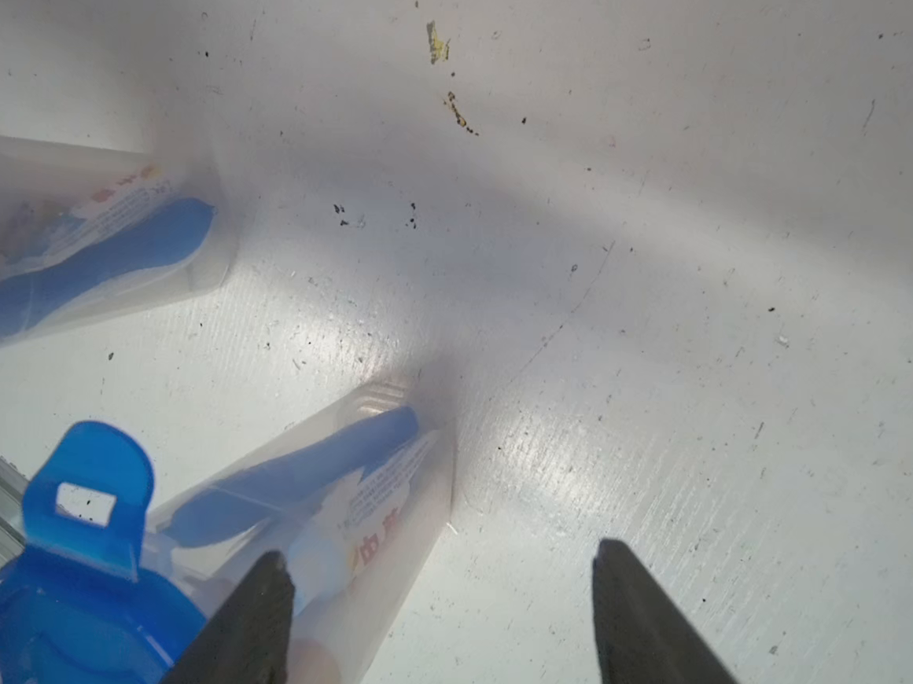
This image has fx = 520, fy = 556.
> Which way should I jog the tool to line it up with the blue plastic clip-tab lid near 68,647, left or right?
Left, I think.
> Which direction along the image's vertical axis must the gripper shift to point at the blue plastic clip-tab lid near 68,647?
Down.
> how far in front of the tool tip is the blue plastic clip-tab lid near 68,647, along the approach
8 millimeters along the approach axis.
